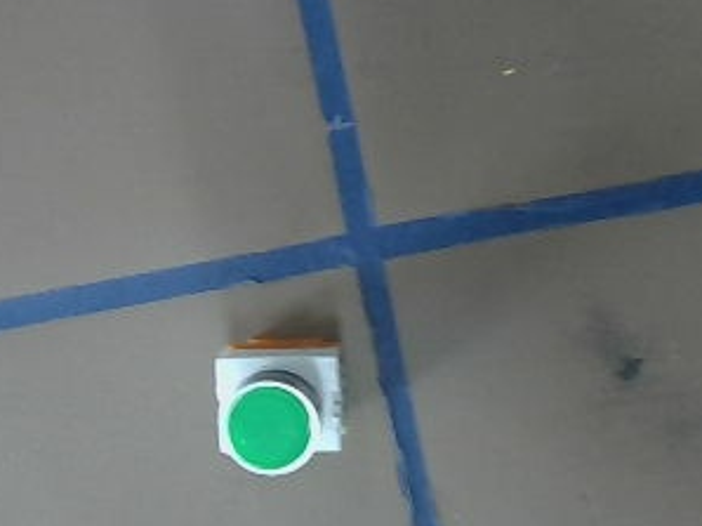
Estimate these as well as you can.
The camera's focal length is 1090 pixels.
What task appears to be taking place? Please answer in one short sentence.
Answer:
The robot or gripper may be about to press the green button, although no action is visible yet.
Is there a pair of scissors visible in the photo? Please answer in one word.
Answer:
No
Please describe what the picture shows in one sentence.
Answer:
The picture shows a round green button on a pale, boxy base, resting on a grey-brown surface marked with two crossing strips of blue tape.
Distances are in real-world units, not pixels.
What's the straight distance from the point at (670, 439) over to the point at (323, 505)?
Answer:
about 5 in
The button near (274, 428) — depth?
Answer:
about 12 in
